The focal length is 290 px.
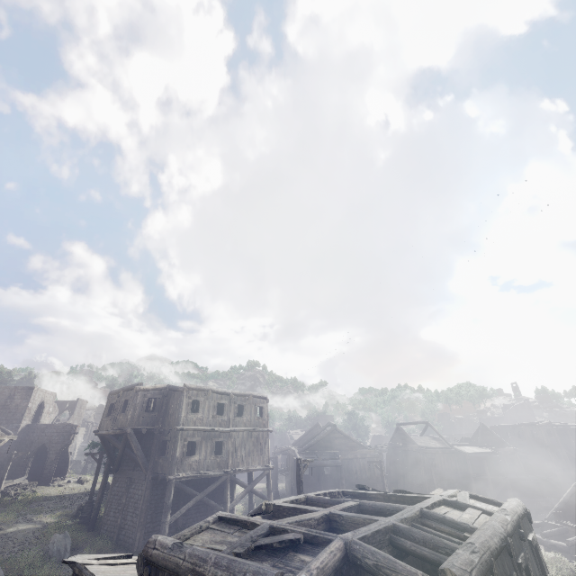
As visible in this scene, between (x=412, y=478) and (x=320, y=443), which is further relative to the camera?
(x=412, y=478)

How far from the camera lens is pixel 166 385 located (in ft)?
73.9

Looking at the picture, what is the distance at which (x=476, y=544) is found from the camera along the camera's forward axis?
6477 millimetres

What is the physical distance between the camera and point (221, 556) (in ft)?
19.4

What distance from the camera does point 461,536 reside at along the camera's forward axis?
8.35 meters

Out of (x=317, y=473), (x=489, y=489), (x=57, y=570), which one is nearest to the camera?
(x=57, y=570)

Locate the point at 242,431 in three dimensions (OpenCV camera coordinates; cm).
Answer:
(-376, 1188, 2383)

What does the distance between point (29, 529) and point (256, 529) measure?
1042 inches

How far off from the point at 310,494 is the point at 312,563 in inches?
289

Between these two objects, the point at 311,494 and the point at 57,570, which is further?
the point at 57,570

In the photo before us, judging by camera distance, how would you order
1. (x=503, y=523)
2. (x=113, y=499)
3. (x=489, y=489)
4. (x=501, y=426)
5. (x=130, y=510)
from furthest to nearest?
(x=501, y=426), (x=489, y=489), (x=113, y=499), (x=130, y=510), (x=503, y=523)

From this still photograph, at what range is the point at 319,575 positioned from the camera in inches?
219

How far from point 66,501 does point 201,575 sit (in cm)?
3556

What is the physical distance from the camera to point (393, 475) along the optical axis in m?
43.5

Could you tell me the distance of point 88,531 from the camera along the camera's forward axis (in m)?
21.6

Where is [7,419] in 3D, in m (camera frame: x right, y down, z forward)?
(-35.62, 16.75, 36.59)

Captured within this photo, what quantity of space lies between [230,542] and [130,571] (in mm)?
3252

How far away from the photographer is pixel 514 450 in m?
40.3

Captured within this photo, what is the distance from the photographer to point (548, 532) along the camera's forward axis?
922 inches

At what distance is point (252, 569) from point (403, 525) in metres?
4.69

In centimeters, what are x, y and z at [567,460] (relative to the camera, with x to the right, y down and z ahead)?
(3857, 2379, 3975)

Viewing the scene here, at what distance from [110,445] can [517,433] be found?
55.2 meters

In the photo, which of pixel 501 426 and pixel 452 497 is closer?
pixel 452 497
